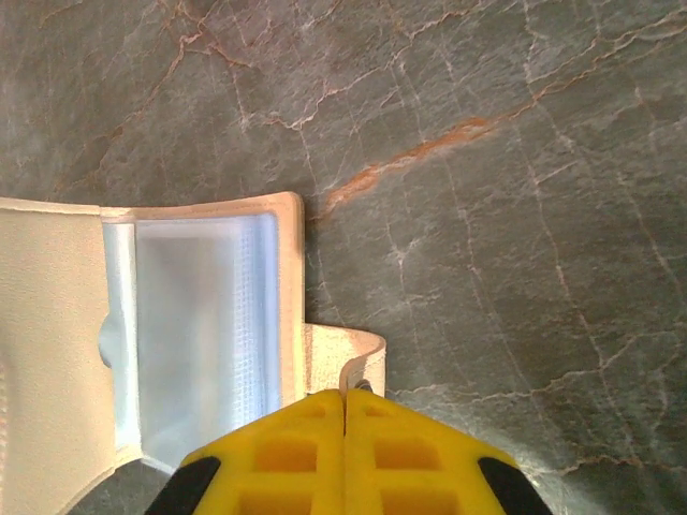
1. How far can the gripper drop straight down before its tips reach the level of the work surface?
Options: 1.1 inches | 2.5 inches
1.1 inches
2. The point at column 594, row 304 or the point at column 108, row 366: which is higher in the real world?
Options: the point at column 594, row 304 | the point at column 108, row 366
the point at column 108, row 366
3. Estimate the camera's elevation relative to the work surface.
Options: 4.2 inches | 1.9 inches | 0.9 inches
4.2 inches
